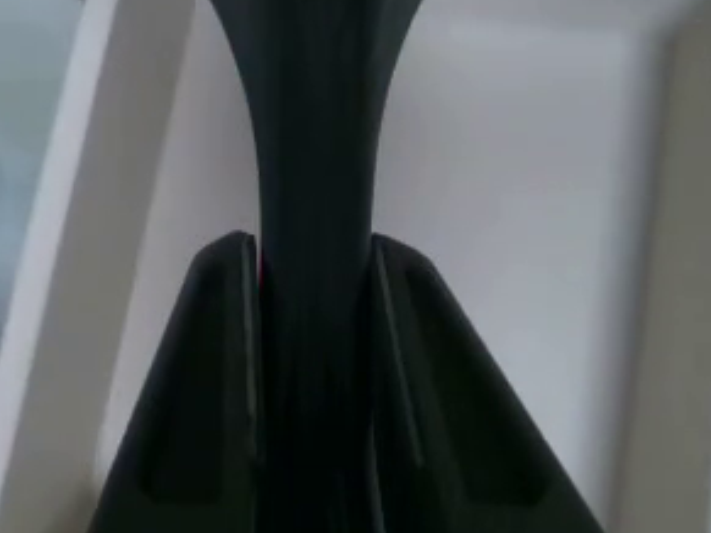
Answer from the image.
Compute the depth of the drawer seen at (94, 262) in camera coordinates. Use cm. Around 44.1 centimeters.
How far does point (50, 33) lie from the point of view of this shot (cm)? The depth is 51.6 centimeters.
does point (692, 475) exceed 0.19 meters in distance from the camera yes
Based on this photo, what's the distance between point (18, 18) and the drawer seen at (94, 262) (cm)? Straight line: 18.6 centimeters.
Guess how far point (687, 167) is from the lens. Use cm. That's 49.4 centimeters.
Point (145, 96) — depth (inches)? The depth is 18.8 inches.
